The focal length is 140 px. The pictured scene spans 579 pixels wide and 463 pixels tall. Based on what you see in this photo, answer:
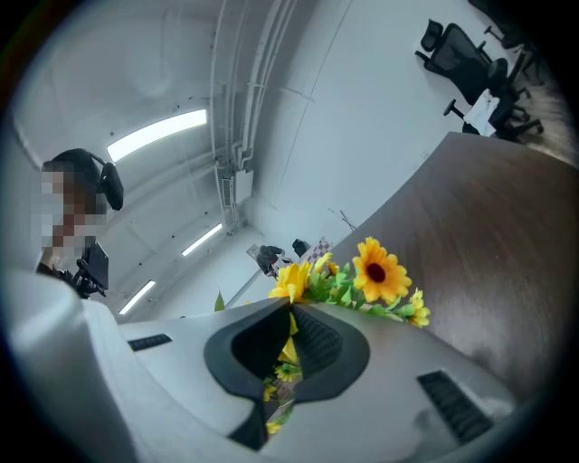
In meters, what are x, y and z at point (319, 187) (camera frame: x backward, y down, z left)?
(-2.424, -0.747, -0.560)

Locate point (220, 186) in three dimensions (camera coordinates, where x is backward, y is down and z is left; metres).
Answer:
(-2.935, -0.973, 1.621)

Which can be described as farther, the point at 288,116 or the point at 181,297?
the point at 181,297

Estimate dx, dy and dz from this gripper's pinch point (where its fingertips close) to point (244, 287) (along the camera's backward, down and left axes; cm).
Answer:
(-375.8, 175.1, 135.5)

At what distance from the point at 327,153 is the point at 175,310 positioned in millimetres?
5336

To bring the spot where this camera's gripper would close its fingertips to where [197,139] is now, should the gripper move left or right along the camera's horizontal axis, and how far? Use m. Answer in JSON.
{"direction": "left", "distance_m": 1.672}

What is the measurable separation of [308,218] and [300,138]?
5.426 feet

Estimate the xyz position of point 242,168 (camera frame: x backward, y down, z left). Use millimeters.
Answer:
(-2658, -1253, 977)

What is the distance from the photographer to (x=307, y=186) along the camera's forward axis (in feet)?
8.46

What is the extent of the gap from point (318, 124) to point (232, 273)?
4.30m

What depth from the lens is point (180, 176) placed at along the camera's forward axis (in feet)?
6.72

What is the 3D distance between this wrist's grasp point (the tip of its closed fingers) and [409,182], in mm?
637

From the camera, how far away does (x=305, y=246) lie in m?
3.73

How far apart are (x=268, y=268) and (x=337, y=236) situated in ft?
5.29

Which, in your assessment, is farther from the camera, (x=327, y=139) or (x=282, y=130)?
(x=282, y=130)

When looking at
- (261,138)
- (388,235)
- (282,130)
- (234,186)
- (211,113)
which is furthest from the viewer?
(234,186)

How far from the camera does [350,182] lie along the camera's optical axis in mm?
2021

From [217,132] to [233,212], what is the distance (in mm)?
2211

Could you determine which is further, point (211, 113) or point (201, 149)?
point (201, 149)

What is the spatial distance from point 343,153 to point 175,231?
3863mm

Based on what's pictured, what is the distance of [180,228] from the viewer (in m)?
2.82

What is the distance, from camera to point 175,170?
1.83 m

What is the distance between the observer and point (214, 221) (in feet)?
11.80

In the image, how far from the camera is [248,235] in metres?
4.72

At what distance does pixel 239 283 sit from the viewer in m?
3.86

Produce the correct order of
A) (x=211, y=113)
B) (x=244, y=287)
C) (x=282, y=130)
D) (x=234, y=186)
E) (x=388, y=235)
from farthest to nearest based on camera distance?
(x=244, y=287)
(x=234, y=186)
(x=282, y=130)
(x=211, y=113)
(x=388, y=235)

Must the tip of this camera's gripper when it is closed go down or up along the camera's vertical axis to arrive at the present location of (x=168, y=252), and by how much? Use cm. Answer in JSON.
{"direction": "down", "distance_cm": 57.6}
